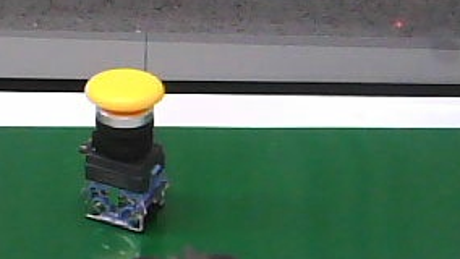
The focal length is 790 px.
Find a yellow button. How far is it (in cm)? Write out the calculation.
Location: (123, 89)
Opposite edges: (86, 91), (164, 91)
Size in the image = 164 - 86 = 78 px
Physical size ≈ 3.6 cm
Depth = focal length * physical size / size in the image = 790 * 3.6 / 78 = 36.5 cm
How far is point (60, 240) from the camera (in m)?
0.392
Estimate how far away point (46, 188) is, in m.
0.429
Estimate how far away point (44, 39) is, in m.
0.656
